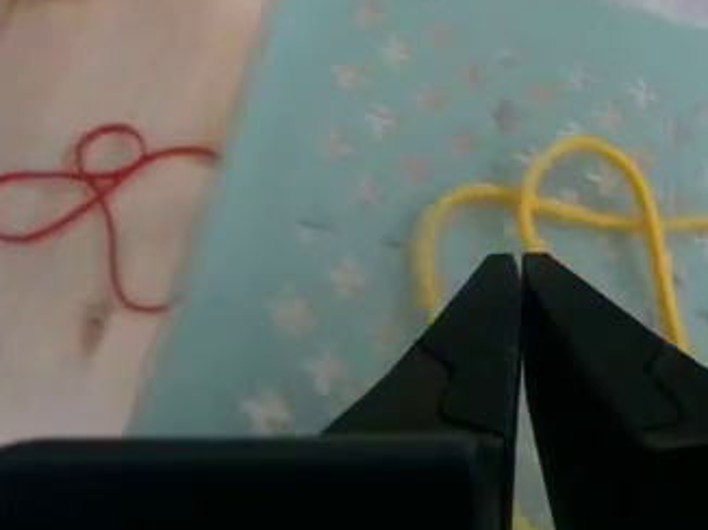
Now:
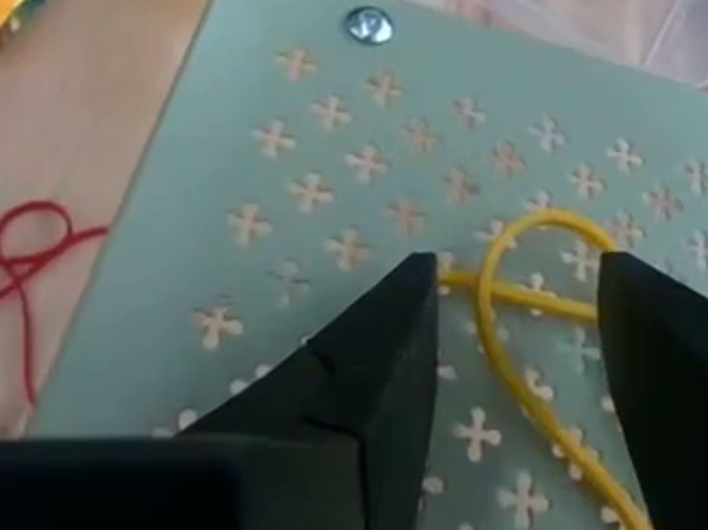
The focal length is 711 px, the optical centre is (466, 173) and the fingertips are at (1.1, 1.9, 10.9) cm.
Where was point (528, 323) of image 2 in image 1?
[561, 229]
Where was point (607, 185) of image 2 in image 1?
[627, 117]
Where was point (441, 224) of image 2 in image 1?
[489, 148]
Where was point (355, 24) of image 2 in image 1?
out of view
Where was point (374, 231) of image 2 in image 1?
[434, 155]
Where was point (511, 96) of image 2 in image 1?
[545, 41]
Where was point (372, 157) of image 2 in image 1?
[430, 92]
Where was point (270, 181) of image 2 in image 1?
[348, 112]
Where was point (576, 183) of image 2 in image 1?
[601, 115]
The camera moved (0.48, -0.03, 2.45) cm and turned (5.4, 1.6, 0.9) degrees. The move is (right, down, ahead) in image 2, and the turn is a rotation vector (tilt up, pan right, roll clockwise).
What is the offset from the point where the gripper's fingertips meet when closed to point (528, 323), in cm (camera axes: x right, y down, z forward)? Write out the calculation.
Same point in image 1: (561, 229)
Lens distortion: small
Corrected for the turn = (561, 229) rotated by (-5.4, -1.6, -0.9) degrees = (543, 295)
Shift in y = 295 - 323 = -28 px
Pixels from centre = 295 - 173 = 122 px
Depth = (focal length * move down - pixels from centre * move ahead) / shift = (711 * (-0.03) - 122 * 2.45) / (-28) = (-21.33 - 298.9) / (-28) = -320.23 / (-28) = 11.4 cm
Right of the camera = (x - centre x) * depth / focal length = (528 - 466) * 11.4 / 711 = 1.0 cm
Down from the camera = (y - centre y) * depth / focal length = (323 - 173) * 11.4 / 711 = 2.4 cm
Offset = (right, down, depth) - fingertips = (1.0, 2.4, 11.4) - (1.1, 1.9, 10.9) = (-0.1, 0.5, 0.5) cm
Between the fingers? yes
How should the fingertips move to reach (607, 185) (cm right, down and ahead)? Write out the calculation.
Same point in image 1: (627, 117)
Lens distortion: small
Corrected for the turn = (627, 117) rotated by (-5.4, -1.6, -0.9) degrees = (605, 182)
Shift in y = 182 - 185 = -3 px, too small to triangulate
Estimated depth ~ 13.0 cm
Right of the camera = (x - centre x) * depth / focal length = (607 - 466) * 13.0 / 711 = 2.6 cm
Down from the camera = (y - centre y) * depth / focal length = (185 - 173) * 13.0 / 711 = 0.2 cm
Offset = (right, down, depth) - fingertips = (2.6, 0.2, 13.0) - (1.1, 1.9, 10.9) = (1.5, -1.7, 2.1) cm
Between the fingers? no
